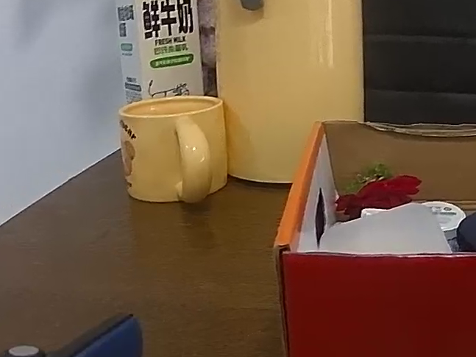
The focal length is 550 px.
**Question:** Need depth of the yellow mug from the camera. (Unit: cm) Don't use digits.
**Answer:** forty-four centimetres

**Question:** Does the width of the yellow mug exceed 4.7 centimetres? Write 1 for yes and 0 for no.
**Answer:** 1

